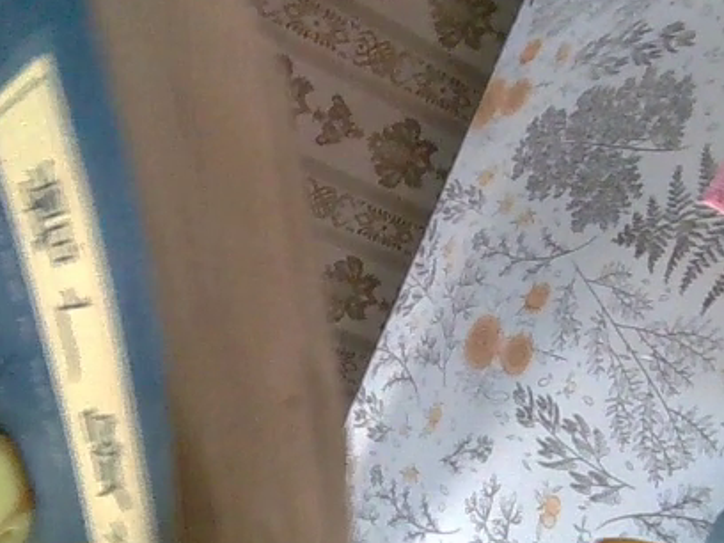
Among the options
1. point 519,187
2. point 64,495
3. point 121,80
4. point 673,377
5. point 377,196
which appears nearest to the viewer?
point 121,80

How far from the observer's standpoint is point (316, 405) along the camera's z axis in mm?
90

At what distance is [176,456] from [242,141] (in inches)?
1.54

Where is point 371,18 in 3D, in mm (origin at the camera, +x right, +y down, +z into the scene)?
(8, -226, 635)

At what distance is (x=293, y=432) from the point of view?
88 mm

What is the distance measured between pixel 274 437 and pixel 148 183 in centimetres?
3.4

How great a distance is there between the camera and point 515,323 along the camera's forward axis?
46.3 cm

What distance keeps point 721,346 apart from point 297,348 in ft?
0.97

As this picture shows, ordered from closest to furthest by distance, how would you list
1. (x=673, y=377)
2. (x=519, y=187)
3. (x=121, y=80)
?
1. (x=121, y=80)
2. (x=673, y=377)
3. (x=519, y=187)

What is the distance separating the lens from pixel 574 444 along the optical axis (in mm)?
383

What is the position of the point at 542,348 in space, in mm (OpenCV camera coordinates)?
(112, 48, 432)

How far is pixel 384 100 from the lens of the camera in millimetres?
654

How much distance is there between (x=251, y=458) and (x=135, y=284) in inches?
1.00

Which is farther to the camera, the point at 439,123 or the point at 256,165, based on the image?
the point at 439,123

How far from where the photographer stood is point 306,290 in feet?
0.29

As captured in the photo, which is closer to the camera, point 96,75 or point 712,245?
point 96,75

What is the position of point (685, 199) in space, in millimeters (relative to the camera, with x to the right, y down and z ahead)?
(172, -38, 376)

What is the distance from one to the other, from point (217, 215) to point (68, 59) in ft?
0.08

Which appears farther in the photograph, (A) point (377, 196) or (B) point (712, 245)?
(A) point (377, 196)

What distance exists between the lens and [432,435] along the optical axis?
1.645 ft

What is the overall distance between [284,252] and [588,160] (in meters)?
0.41

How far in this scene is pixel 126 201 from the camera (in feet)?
0.26

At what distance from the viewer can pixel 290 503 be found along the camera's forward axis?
87 millimetres
